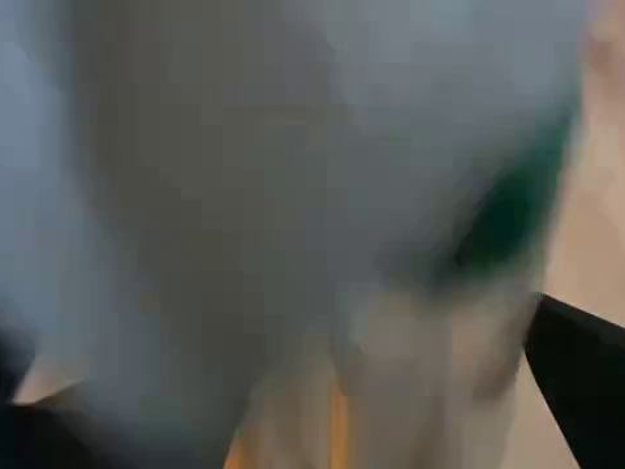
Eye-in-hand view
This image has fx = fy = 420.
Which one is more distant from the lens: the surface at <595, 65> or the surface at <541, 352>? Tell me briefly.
The surface at <595, 65> is the farther one.

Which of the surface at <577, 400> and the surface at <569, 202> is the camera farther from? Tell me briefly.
I'd go with the surface at <569, 202>.

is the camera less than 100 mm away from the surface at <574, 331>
Yes

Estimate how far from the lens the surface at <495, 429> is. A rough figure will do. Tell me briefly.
Maybe 238 mm.

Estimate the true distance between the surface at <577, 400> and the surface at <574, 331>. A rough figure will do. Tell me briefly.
Approximately 14 mm.

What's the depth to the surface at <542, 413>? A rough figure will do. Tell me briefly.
It's about 223 mm away.

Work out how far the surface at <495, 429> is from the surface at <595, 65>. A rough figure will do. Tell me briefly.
That's roughly 381 mm.

